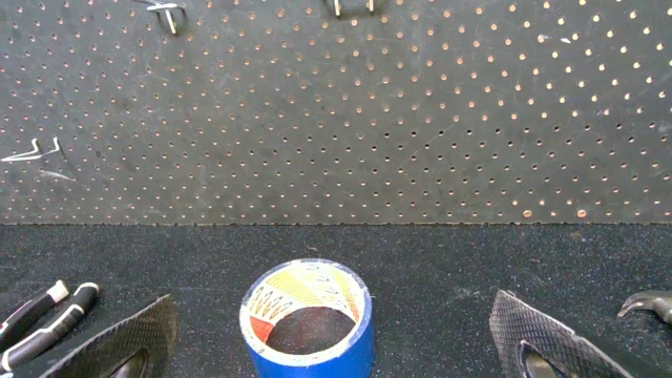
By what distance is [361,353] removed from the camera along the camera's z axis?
0.215m

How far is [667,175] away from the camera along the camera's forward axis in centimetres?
32.2

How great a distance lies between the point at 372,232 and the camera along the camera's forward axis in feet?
1.225

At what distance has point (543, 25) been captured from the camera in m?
0.283

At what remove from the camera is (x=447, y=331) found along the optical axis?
0.852 ft

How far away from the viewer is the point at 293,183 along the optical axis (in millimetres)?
377

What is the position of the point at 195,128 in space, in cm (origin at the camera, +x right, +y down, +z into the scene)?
(-14.6, -6.7, 36.3)

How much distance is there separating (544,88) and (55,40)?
468 mm

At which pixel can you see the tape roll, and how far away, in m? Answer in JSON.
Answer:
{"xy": [306, 317], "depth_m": 0.283}

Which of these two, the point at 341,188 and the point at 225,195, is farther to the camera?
the point at 225,195

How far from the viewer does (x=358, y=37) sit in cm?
30.3

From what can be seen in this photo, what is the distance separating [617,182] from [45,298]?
55.4cm

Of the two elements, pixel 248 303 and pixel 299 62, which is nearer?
pixel 248 303

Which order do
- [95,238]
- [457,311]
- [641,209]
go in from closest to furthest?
[457,311], [641,209], [95,238]

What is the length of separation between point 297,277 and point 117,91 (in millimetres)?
274

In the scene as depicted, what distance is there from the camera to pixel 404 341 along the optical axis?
0.256m

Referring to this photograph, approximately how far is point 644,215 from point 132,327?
44.3 centimetres

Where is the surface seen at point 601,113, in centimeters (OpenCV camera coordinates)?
(24.0, -7.1, 30.6)
